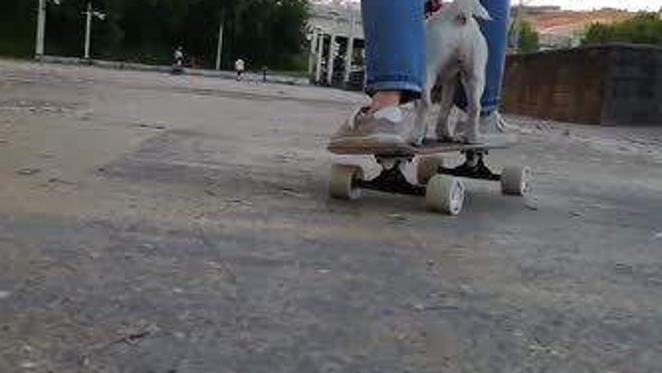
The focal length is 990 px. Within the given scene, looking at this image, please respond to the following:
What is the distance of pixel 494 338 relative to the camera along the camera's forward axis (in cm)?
164

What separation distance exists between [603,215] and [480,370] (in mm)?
2100

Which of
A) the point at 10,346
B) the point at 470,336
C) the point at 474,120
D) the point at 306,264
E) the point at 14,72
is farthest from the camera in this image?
the point at 14,72

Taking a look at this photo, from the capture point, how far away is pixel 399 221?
2.83 m

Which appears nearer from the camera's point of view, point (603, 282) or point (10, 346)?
point (10, 346)

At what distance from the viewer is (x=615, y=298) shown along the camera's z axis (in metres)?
2.05

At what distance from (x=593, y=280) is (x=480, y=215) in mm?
941

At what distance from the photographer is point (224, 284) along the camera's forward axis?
5.96 ft

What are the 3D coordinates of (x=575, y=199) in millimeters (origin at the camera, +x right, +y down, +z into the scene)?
(932, 48, 3868)

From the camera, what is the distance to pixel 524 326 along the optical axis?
5.70 feet

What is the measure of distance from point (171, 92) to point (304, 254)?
11.5 metres

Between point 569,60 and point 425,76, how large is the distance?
15243 millimetres

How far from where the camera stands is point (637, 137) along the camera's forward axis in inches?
428

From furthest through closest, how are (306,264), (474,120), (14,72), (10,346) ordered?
(14,72) → (474,120) → (306,264) → (10,346)

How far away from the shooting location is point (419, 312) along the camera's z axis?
5.78 feet

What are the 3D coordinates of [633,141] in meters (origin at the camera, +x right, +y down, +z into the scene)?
(2.86, -0.43, 9.62)

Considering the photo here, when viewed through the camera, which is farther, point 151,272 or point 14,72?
point 14,72

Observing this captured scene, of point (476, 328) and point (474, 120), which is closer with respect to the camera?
point (476, 328)

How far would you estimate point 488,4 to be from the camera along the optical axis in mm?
3842

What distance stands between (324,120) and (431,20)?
5.79 meters

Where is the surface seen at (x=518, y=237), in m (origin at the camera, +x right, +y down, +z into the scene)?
(0.51, 0.14, 2.76)

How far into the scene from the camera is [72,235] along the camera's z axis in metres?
2.16

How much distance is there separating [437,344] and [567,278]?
2.39ft
